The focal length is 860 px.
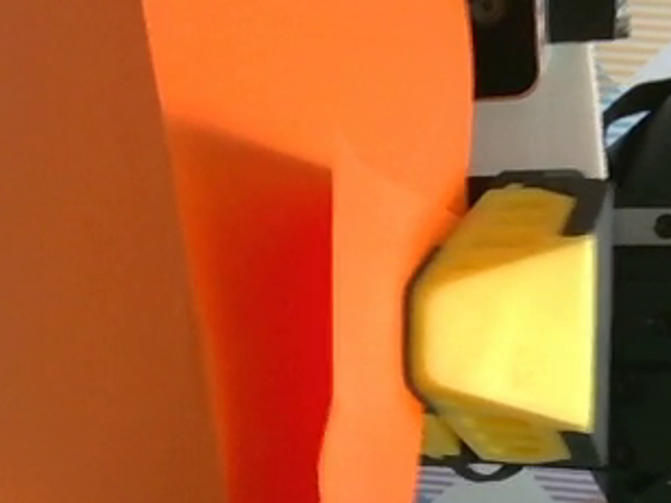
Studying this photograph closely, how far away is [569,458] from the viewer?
0.508 ft

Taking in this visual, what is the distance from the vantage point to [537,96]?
0.656 feet

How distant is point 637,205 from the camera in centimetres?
25.5

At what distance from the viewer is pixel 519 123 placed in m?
0.202

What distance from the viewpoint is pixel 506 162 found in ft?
0.671

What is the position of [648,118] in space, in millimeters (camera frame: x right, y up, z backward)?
(99, 42, -269)

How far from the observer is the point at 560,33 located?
0.197m

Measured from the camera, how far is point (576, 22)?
196 millimetres

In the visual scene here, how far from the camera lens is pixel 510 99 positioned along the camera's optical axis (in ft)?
0.656

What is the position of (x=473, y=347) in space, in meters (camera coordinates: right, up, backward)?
(0.021, -0.015, -0.128)

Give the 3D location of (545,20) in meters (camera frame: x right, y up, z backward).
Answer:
(0.048, 0.052, -0.196)

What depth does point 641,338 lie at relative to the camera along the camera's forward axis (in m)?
0.192
